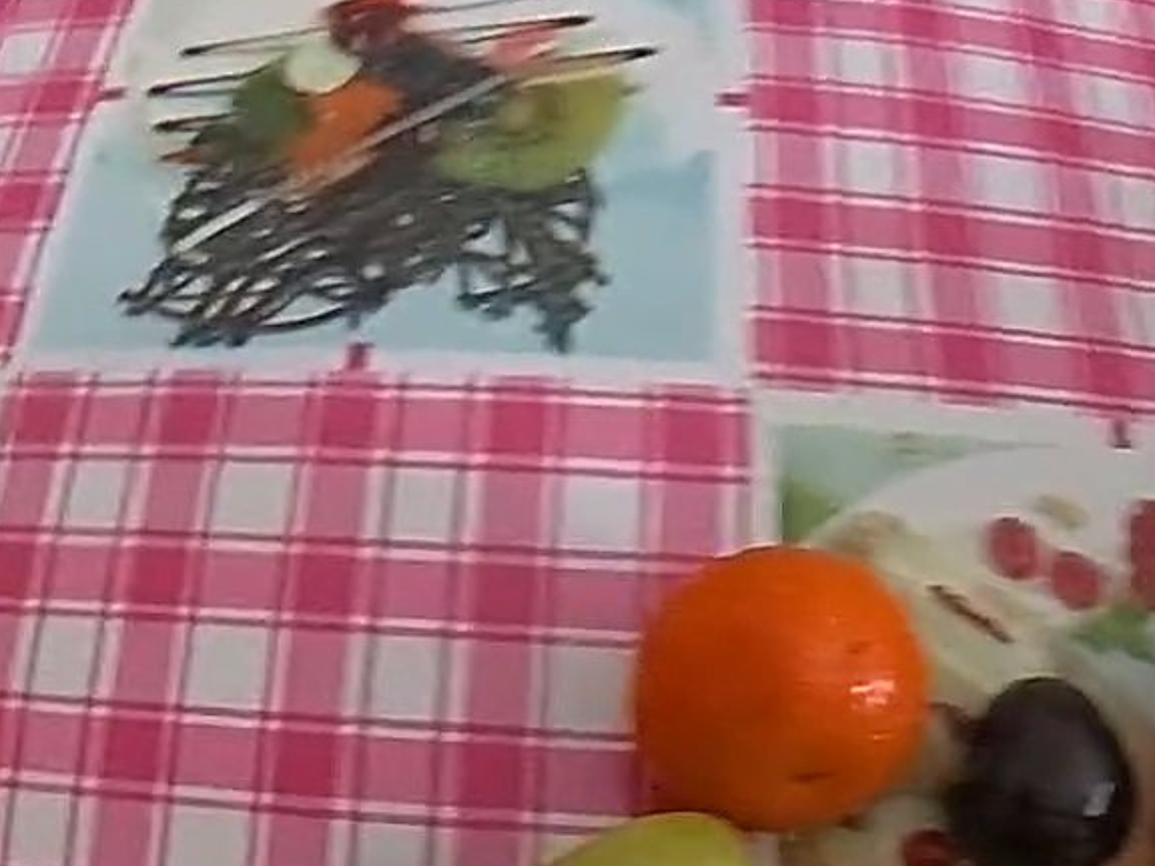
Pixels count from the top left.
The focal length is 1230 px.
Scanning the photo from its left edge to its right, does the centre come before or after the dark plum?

before

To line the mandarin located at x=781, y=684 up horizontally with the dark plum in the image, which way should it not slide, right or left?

left

